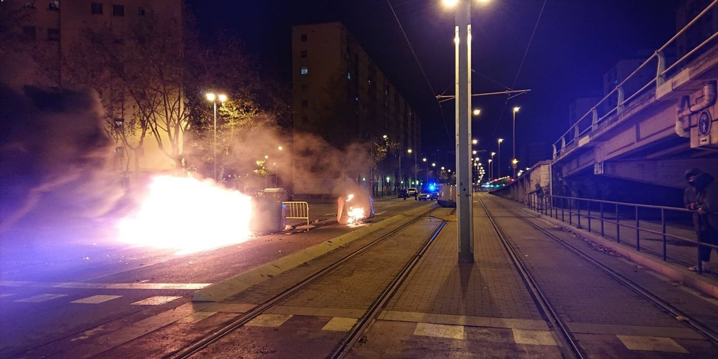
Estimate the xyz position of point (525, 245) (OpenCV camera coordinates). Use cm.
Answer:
(498, 197, 1311)

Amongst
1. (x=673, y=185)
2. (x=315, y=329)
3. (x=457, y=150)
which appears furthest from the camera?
(x=673, y=185)

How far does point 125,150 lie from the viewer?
31641mm

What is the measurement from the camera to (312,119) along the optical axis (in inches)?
2327

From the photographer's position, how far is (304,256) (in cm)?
1083

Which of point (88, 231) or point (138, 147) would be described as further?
point (138, 147)

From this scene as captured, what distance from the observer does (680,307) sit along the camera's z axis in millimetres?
6250

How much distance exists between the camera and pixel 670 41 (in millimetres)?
10578

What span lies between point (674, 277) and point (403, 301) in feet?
17.1

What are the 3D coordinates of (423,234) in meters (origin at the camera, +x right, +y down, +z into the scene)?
(2.40, 2.04, 16.25)

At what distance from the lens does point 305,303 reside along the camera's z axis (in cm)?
674

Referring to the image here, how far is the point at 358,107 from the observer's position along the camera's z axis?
216ft

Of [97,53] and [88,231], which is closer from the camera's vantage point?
[88,231]

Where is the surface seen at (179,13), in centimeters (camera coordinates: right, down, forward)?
(-1237, -1141, 3020)

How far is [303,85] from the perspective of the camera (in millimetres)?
64125

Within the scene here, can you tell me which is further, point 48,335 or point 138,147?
point 138,147

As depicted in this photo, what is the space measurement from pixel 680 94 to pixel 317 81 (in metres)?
56.3

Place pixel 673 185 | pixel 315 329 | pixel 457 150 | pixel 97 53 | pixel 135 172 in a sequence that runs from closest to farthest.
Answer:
pixel 315 329 < pixel 457 150 < pixel 673 185 < pixel 97 53 < pixel 135 172

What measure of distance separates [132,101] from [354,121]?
26556mm

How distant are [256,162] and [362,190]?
1683cm

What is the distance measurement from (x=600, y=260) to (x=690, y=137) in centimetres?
359

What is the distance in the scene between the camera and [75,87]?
84.3ft

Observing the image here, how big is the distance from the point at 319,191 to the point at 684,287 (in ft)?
180
